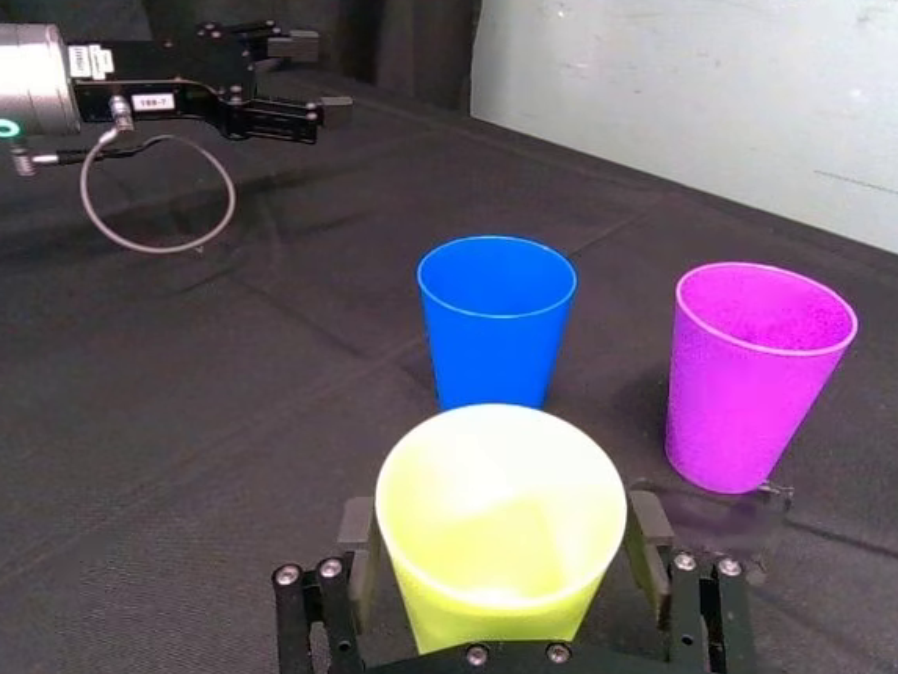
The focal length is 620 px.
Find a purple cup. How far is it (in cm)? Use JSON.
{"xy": [726, 430], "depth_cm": 23.6}
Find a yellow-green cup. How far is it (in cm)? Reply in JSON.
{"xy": [503, 505], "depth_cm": 19.2}
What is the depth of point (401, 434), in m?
0.287
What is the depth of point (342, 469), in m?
0.269
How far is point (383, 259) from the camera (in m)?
0.422
